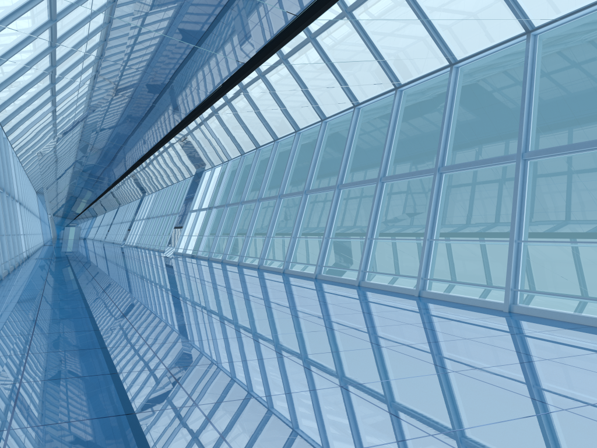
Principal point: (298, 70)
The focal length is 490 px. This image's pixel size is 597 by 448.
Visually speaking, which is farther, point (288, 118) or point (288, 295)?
point (288, 118)

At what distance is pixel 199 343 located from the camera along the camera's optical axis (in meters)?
4.75

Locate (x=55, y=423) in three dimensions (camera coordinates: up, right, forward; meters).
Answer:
(-1.94, -1.34, 2.72)

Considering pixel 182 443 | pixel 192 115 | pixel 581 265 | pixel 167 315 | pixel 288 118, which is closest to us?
pixel 182 443

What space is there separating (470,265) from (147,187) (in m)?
29.6

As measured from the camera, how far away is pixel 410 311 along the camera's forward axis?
22.6 feet

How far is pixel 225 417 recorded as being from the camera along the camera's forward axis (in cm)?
282

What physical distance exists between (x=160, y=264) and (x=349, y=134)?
8.70 metres

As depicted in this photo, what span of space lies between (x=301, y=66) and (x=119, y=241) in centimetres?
5067

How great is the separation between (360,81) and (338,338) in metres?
6.15

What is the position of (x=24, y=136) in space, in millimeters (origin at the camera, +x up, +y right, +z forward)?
(-2431, -10002, 17999)

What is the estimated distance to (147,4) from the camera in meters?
6.54

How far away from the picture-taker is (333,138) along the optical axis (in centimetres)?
4100

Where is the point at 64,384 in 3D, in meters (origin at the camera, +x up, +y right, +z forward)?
(-2.18, -1.63, 3.43)

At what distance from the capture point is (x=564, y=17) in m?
8.21

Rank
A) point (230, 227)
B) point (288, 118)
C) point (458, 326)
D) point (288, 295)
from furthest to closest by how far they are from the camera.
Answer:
1. point (230, 227)
2. point (288, 118)
3. point (288, 295)
4. point (458, 326)

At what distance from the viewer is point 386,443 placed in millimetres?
2492

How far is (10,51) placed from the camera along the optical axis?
942 centimetres

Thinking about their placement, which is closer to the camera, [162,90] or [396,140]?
[162,90]

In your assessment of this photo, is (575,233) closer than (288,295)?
No

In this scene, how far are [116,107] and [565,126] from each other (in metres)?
53.9

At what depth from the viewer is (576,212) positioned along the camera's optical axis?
2003 inches

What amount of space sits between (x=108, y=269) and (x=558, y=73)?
53.7m
